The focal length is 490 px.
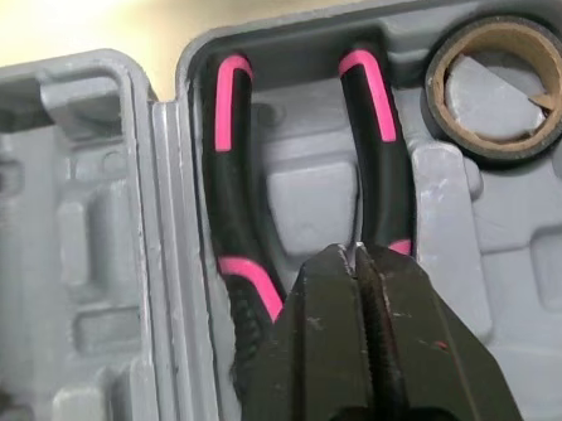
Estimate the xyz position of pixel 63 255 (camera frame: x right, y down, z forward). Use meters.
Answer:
(-0.065, 0.013, 0.151)

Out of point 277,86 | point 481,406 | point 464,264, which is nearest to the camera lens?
point 481,406

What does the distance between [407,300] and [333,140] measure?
86 mm

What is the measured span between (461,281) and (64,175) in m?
0.124

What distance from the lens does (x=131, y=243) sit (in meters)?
0.149

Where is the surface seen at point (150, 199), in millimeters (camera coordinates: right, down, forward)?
(-37, -3, 141)

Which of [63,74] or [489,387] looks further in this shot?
[63,74]

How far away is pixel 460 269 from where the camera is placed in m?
0.132

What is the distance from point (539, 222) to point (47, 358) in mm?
148

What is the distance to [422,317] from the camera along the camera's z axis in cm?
6.6

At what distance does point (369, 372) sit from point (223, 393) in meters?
0.085

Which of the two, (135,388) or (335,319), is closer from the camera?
(335,319)

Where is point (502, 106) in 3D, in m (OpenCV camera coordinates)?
(0.064, -0.030, 0.140)

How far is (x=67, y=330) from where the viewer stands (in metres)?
0.149

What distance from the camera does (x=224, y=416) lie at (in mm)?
132

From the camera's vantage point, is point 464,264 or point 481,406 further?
point 464,264

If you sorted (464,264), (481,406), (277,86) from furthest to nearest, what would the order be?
(277,86), (464,264), (481,406)

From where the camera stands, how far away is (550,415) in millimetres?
124

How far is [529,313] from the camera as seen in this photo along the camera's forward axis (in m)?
0.130

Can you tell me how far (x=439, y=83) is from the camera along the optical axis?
14.0cm

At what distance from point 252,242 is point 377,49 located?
2.62 inches

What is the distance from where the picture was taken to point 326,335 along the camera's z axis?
0.064 meters

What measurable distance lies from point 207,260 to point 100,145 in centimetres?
5.2
